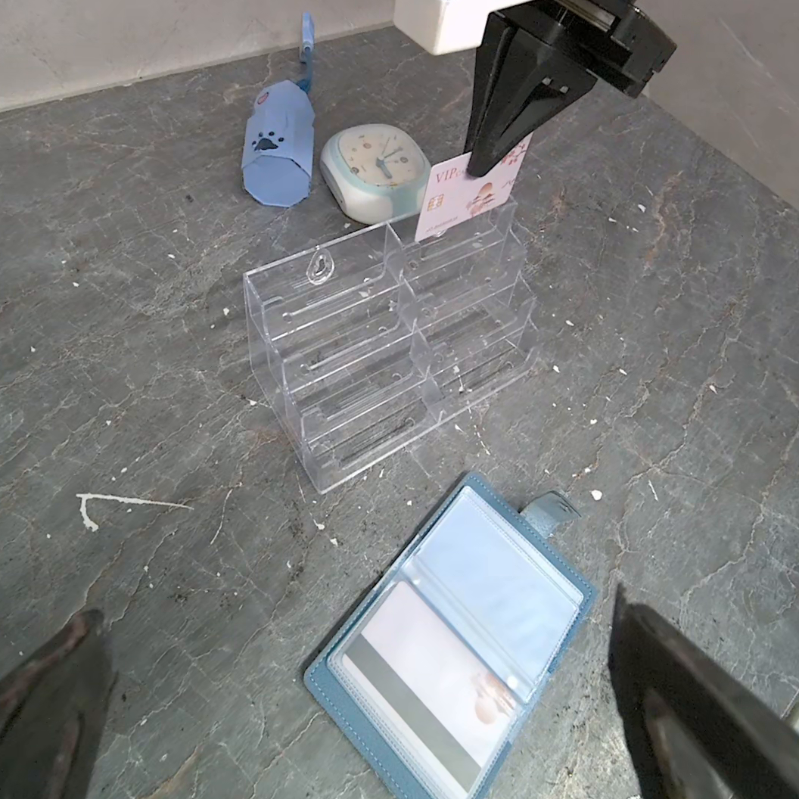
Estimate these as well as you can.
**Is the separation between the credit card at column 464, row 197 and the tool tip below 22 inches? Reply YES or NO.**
YES

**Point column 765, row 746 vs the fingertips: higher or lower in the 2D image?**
In the 2D image, point column 765, row 746 appears lower than the fingertips.

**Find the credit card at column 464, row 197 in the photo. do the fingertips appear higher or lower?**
In the photo, the fingertips appear lower than the credit card at column 464, row 197.

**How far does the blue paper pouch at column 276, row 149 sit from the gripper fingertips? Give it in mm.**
The fingertips are 384 millimetres from the blue paper pouch at column 276, row 149.

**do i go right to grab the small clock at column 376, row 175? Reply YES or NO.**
YES

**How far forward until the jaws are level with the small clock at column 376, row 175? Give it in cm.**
The small clock at column 376, row 175 is 42 centimetres ahead.

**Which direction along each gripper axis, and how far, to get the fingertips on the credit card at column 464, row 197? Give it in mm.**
Using the gripper's own axes, the move from the fingertips to the credit card at column 464, row 197 is 68 millimetres to the right, 25 millimetres up and 272 millimetres forward.

